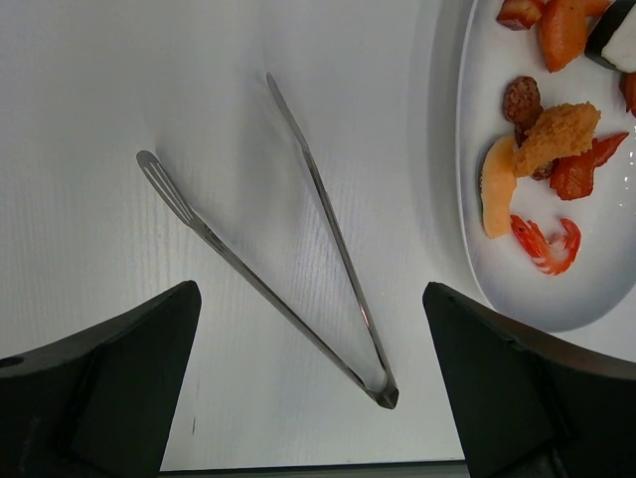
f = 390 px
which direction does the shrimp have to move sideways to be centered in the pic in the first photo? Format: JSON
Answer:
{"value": "left"}
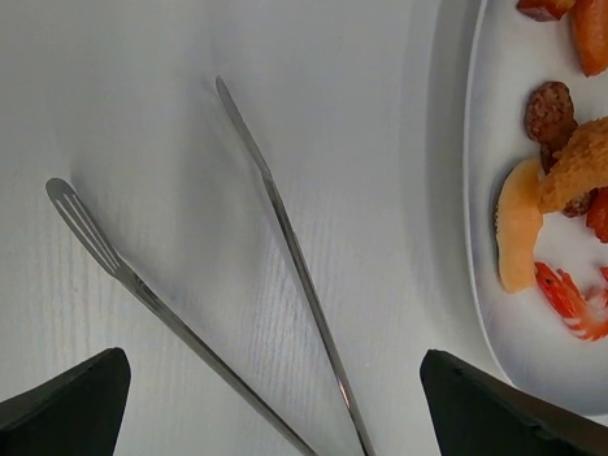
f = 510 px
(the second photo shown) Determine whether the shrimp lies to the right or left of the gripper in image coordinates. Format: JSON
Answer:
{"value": "right"}
